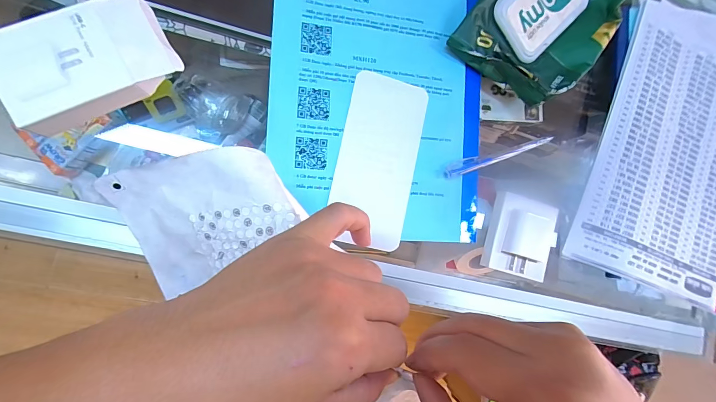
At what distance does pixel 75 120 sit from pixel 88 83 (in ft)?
0.111

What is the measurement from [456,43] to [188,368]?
33.0 cm

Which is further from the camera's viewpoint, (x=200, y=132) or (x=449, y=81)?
(x=200, y=132)

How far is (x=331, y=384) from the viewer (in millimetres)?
150

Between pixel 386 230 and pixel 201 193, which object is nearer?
pixel 201 193

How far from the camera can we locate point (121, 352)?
15.5 centimetres

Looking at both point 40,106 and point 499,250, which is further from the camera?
point 499,250

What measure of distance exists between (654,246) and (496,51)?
26.5cm

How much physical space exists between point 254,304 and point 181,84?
18.40 inches

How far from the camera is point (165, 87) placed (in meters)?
0.507

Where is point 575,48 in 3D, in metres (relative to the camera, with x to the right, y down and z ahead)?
(0.230, -0.161, 0.364)

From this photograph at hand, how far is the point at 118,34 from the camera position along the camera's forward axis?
250 millimetres

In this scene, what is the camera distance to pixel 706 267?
37.1 cm

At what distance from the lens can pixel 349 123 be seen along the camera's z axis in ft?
1.042

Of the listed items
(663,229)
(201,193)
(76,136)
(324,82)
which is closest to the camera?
(201,193)

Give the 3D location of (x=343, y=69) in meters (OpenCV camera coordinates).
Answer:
(-0.014, -0.122, 0.319)

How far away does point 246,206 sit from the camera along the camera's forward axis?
0.708 feet

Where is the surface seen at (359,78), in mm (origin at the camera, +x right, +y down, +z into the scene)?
(1, -114, 321)

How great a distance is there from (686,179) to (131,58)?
550 millimetres

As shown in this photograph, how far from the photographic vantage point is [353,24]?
32.3cm

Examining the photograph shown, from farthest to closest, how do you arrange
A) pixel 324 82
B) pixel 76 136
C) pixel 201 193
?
pixel 76 136, pixel 324 82, pixel 201 193

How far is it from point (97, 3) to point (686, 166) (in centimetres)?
57.8

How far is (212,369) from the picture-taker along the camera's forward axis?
14.8 centimetres
